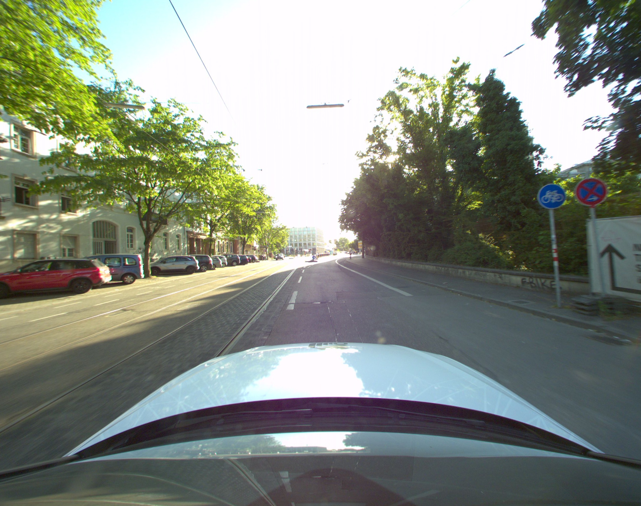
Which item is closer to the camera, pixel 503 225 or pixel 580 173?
pixel 580 173

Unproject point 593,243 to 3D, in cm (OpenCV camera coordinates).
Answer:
(613, -18, 549)

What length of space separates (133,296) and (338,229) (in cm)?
3050

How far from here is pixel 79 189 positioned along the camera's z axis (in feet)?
47.0

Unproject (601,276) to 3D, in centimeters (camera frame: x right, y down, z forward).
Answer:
(624, 55, 541)

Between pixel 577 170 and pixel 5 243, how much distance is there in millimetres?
25089

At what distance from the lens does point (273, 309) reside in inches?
263

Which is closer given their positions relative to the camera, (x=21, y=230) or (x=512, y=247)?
(x=512, y=247)

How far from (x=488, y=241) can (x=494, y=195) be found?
246cm

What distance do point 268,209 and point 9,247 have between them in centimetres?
3011

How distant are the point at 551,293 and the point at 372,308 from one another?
551 centimetres

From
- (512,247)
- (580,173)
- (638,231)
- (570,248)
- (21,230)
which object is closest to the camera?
(638,231)

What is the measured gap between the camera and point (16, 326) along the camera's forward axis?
615cm

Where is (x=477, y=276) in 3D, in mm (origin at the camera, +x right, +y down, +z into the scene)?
(6814, 1098, 10687)

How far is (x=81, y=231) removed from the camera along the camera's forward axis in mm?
17283

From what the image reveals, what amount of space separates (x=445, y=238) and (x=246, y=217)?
100 ft

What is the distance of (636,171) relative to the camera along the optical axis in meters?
6.20

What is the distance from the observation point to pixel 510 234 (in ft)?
34.7

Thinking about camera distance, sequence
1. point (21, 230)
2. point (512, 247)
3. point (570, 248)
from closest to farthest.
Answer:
point (570, 248)
point (512, 247)
point (21, 230)

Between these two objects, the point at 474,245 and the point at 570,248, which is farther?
the point at 474,245

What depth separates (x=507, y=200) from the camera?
9.91m

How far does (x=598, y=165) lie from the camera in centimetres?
659

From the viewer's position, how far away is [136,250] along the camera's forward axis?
22.7 m
